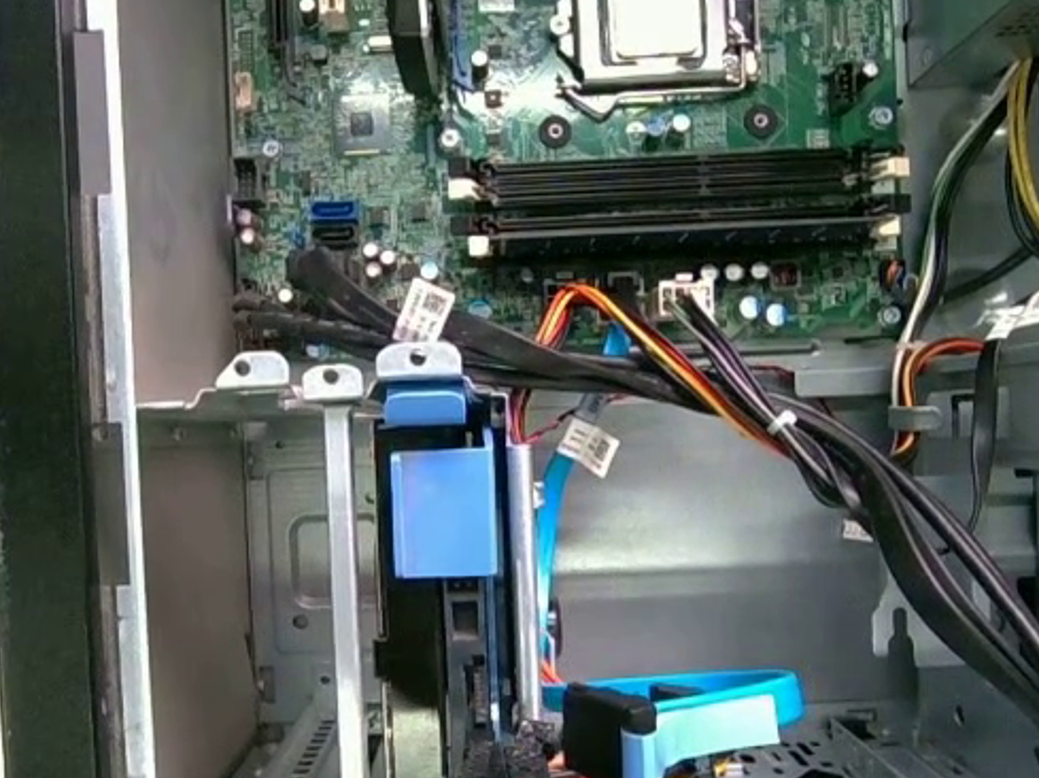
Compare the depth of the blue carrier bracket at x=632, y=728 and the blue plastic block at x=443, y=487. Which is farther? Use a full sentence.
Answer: Of the pair the blue carrier bracket at x=632, y=728 and the blue plastic block at x=443, y=487, the one farther out is the blue plastic block.
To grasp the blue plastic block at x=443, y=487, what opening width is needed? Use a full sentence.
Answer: The physical width of the blue plastic block at x=443, y=487 comes out to 2.1 cm.
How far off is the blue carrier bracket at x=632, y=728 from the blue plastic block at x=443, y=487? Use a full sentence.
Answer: The straight-line distance between the blue plastic block at x=443, y=487 and the blue carrier bracket at x=632, y=728 is 6.6 cm.
